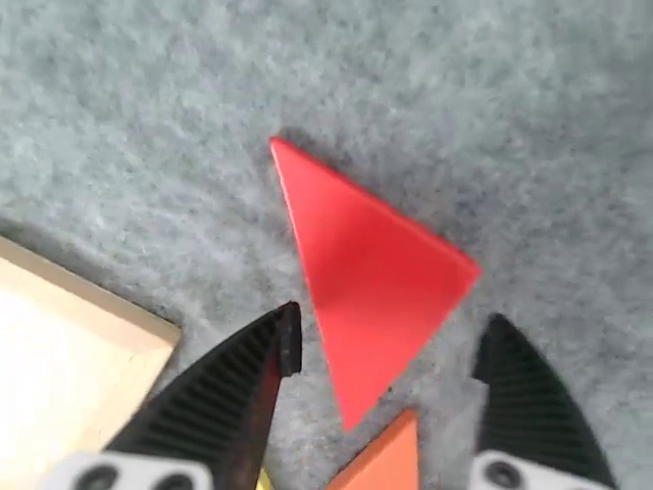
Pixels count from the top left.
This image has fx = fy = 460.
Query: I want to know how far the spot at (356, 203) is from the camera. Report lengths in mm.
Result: Approximately 121 mm.
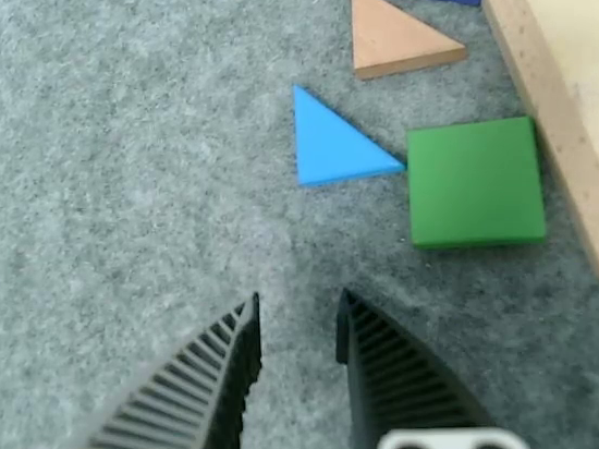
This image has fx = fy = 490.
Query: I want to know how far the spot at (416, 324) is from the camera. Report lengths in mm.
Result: Approximately 129 mm.
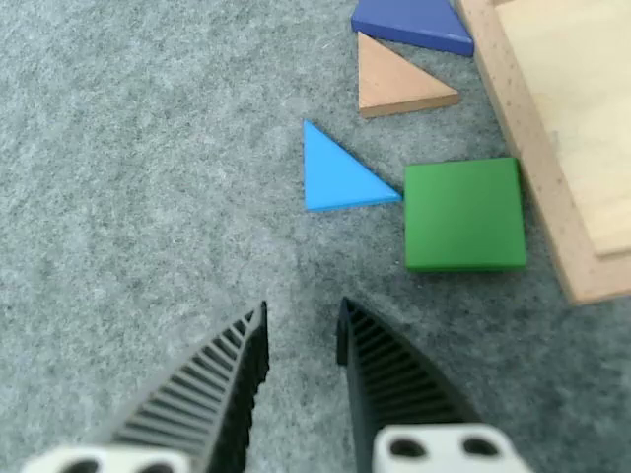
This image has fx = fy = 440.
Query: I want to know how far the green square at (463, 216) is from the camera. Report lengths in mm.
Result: Approximately 128 mm.
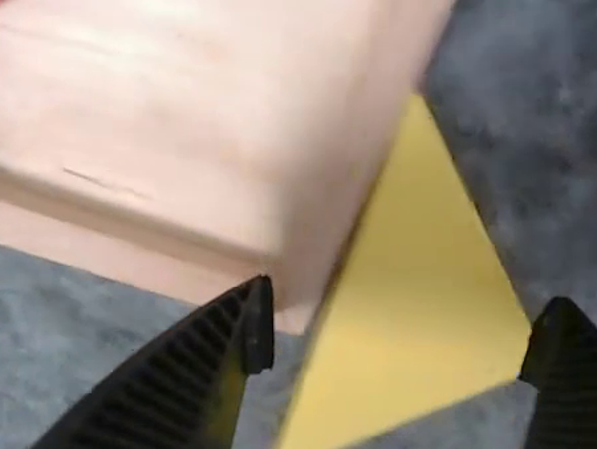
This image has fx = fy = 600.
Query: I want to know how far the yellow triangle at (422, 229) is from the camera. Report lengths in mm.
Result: Approximately 124 mm.
